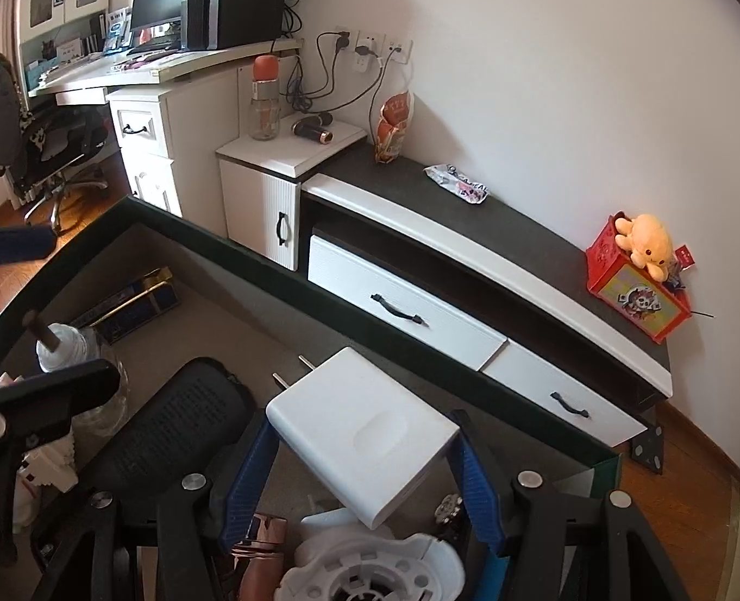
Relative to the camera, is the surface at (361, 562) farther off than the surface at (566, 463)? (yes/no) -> No
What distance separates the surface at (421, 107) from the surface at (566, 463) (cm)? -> About 101.7 centimetres
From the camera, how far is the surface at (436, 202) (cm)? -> About 86.3 centimetres
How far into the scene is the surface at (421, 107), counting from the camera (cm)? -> About 89.0 centimetres
